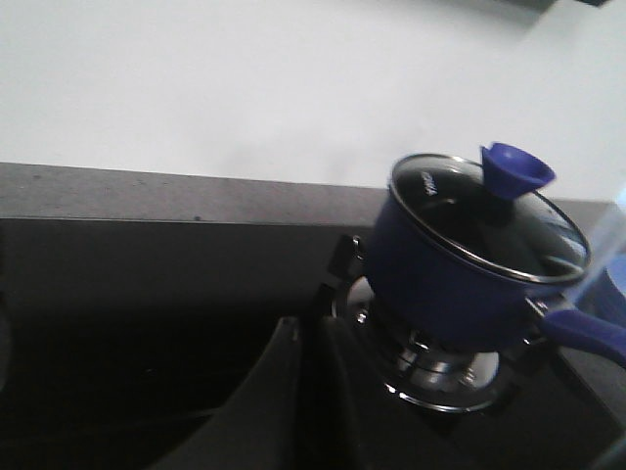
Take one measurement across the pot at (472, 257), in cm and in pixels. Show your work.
Actual span ≈ 16.0 cm
Edges: (491, 350), (510, 146)
Span in pixels = √((510 - 491)² + (350 - 146)²) = 205 px
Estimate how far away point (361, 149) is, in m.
0.647
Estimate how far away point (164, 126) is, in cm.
53.5
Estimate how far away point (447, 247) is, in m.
0.331
